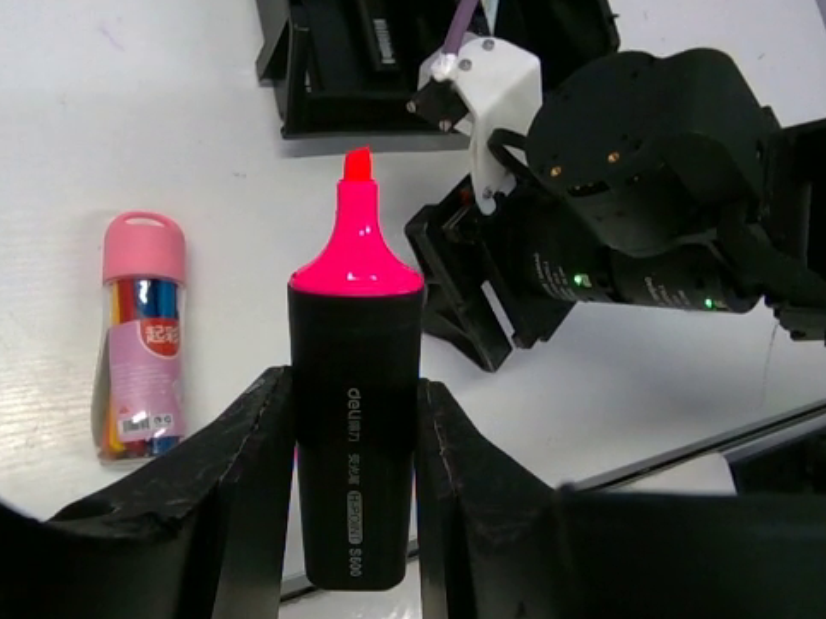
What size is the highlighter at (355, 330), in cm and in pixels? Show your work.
True size: about 9.7 cm
Endpoints: (355, 151), (355, 589)
Apparent size = 589 - 151 = 438 px
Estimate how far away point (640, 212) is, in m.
0.231
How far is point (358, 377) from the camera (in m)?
0.133
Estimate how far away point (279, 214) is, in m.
0.419
